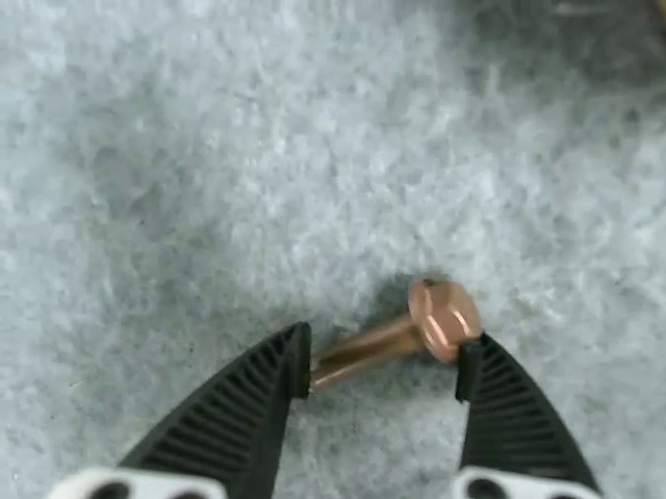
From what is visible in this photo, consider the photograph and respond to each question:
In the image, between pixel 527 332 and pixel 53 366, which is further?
pixel 53 366

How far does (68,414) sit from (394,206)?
14.0cm

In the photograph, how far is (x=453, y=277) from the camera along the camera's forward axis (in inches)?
4.49

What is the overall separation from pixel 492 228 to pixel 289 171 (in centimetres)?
5.1

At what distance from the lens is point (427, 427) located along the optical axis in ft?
0.42

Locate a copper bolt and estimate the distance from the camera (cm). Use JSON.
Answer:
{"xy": [400, 334], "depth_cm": 11.0}

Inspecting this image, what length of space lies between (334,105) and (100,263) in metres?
0.09

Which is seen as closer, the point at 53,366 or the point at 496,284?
the point at 496,284

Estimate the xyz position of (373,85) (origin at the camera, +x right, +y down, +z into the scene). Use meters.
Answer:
(0.006, -0.037, 0.106)

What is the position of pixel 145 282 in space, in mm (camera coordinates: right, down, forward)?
(-59, 10, 140)

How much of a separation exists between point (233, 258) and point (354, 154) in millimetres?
45

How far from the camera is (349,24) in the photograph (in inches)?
4.07

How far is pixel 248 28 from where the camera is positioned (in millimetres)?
110

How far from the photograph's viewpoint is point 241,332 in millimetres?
136

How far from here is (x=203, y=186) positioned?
0.410 feet

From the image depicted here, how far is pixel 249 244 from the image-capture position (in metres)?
0.13

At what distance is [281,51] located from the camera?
10.9 cm

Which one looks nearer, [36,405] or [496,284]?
[496,284]
